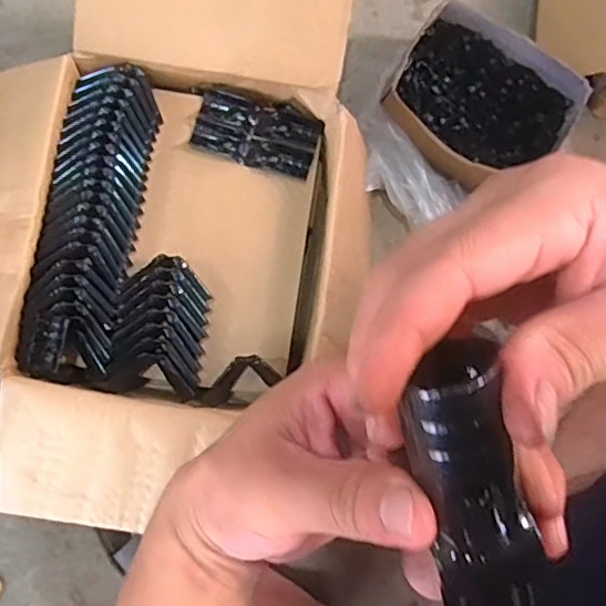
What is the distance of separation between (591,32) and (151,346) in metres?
0.594

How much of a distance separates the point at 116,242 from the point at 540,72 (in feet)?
1.656

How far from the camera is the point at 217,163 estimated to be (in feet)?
2.134

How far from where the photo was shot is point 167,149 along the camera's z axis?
646 millimetres

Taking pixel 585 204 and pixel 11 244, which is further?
pixel 11 244

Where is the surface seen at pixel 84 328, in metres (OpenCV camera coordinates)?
(-0.210, 0.023, 0.594)

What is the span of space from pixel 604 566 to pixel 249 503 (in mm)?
303

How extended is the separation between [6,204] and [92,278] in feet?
0.379

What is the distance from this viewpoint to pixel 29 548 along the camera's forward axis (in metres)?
0.675

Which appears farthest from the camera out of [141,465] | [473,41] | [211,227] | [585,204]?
[473,41]

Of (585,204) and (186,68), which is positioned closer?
(585,204)

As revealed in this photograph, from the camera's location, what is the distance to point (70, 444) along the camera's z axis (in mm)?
573

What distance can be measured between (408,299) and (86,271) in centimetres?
48.4

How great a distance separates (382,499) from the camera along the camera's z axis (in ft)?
0.677

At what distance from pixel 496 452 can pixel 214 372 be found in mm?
463

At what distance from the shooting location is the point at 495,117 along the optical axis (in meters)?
0.739

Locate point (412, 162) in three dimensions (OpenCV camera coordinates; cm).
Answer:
(12.1, -15.8, 69.5)

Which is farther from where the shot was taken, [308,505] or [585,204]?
[308,505]

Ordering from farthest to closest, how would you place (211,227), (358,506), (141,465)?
(211,227), (141,465), (358,506)

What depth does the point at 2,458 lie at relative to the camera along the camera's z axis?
22.87 inches

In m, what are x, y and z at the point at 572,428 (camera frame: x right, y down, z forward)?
(0.197, 0.091, 0.483)

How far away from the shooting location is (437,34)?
709 millimetres

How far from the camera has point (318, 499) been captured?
8.61 inches
